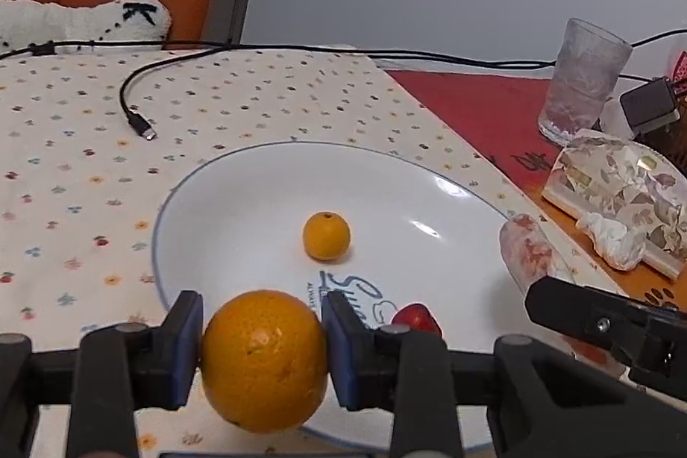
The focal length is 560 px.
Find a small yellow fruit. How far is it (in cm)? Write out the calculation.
Pixel: (327, 234)
Edges: (326, 212), (326, 261)
Size in pixels = 261 − 212 = 49 px
Actual size ≈ 2.6 cm
Depth = focal length × actual size / size in pixels = 560 × 2.6 / 49 = 29.7 cm
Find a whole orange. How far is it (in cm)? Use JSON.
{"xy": [264, 369], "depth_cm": 12.4}
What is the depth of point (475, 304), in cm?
27.6
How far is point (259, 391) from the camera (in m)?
0.12
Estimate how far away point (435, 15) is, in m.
1.11
